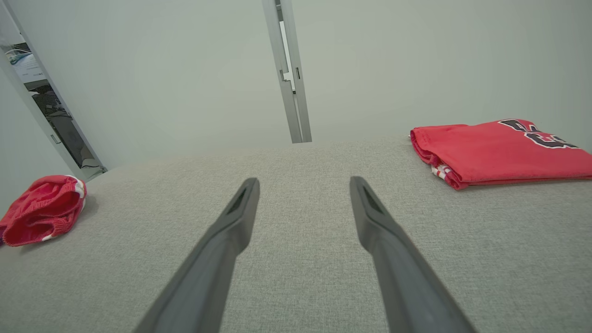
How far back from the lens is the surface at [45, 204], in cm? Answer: Approx. 35.9 cm.
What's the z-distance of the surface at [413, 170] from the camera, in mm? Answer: Approx. 347 mm.
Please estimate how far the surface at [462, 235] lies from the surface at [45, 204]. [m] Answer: Approx. 0.602 m.
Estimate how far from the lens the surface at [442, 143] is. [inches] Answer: Approx. 14.3 in.
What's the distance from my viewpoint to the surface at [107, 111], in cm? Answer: Approx. 96.2 cm.
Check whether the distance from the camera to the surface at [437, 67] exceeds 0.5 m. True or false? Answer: True.
